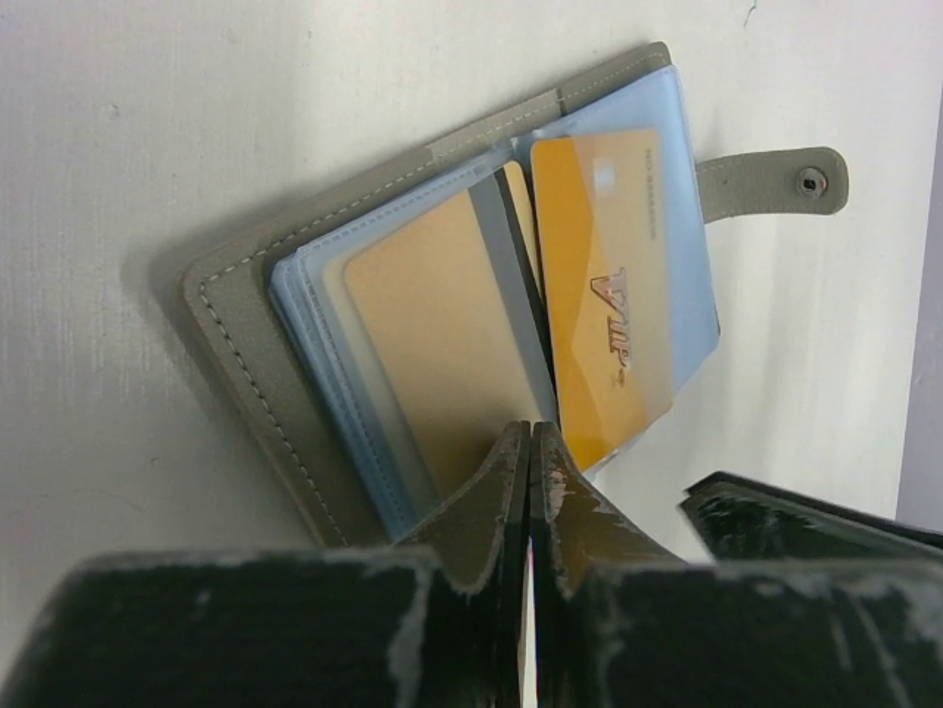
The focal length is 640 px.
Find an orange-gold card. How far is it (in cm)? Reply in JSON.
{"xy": [594, 170], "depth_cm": 15.7}
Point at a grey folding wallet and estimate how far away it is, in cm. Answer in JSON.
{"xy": [790, 180], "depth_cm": 20.1}
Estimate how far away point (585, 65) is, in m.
0.169
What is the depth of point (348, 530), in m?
0.122
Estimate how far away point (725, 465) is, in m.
0.262
